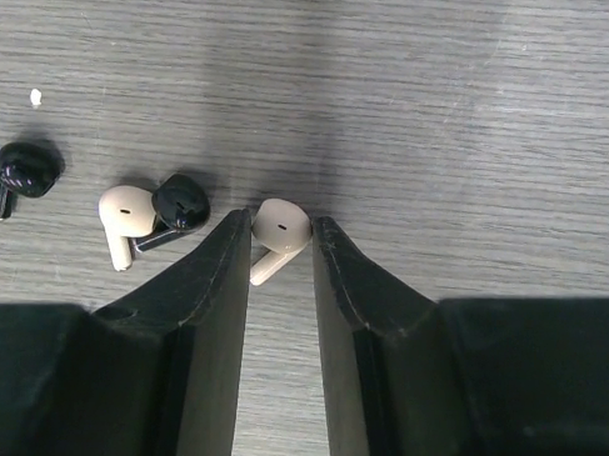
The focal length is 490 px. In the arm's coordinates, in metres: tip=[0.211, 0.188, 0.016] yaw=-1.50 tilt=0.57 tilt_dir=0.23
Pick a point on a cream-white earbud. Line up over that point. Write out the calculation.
Cream-white earbud: pixel (281, 225)
Where the gripper would land: (279, 228)
Offset right in the image: about 0.001 m
Offset up in the image: about 0.002 m
Image right, in the arm's axes = (cos(yaw), sin(yaw)) = (cos(-1.50), sin(-1.50)) = (0.071, -0.997)
Image up, in the arm's axes = (-sin(yaw), cos(yaw)) = (0.997, 0.071)
Move = offset right * image right + offset up * image up = 0.001 * (0.071, -0.997) + 0.002 * (0.997, 0.071) = (0.002, -0.001) m
New position = tip + move = (0.211, 0.188) + (0.002, -0.001) = (0.213, 0.187) m
Length of the move = sqrt(0.002^2 + (-0.001)^2) = 0.002 m
Lined up to begin with (within 0.02 m)? 0.002 < 0.02, so yes
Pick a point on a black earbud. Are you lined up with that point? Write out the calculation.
Black earbud: pixel (26, 169)
Where the gripper would land: (279, 228)
Offset right in the image: about -0.073 m
Offset up in the image: about 0.019 m
Image right, in the arm's axes = (cos(yaw), sin(yaw)) = (cos(-1.50), sin(-1.50)) = (0.071, -0.997)
Image up, in the arm's axes = (-sin(yaw), cos(yaw)) = (0.997, 0.071)
Move = offset right * image right + offset up * image up = -0.073 * (0.071, -0.997) + 0.019 * (0.997, 0.071) = (0.014, 0.074) m
New position = tip + move = (0.211, 0.188) + (0.014, 0.074) = (0.225, 0.262) m
Length of the move = sqrt(0.014^2 + 0.074^2) = 0.075 m
Lined up (within 0.02 m)? 0.075 >= 0.02, so no
